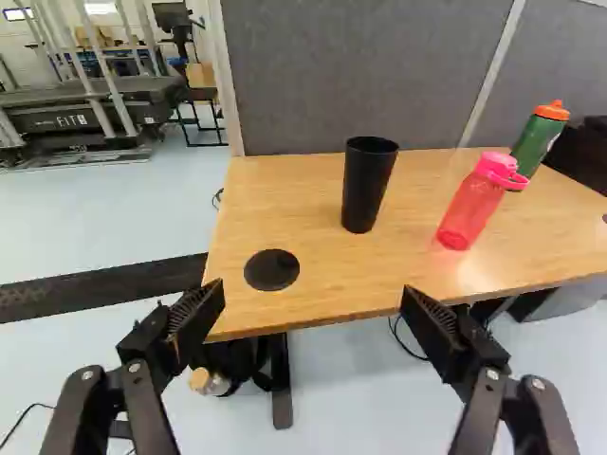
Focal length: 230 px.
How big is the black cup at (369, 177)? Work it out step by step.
Physical size ≈ 17.5 cm
Edge pixels: (364, 231), (373, 137)
Size in pixels = √((373 − 364)² + (231 − 137)²) = 94 px
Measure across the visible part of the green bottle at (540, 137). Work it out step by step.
Physical size ≈ 7.7 cm
Edge pixels: (525, 128), (552, 144)
Size in pixels = √((552 − 525)² + (144 − 128)²) = 31 px
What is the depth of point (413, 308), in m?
0.163
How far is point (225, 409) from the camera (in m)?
0.799
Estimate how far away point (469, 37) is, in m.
0.664
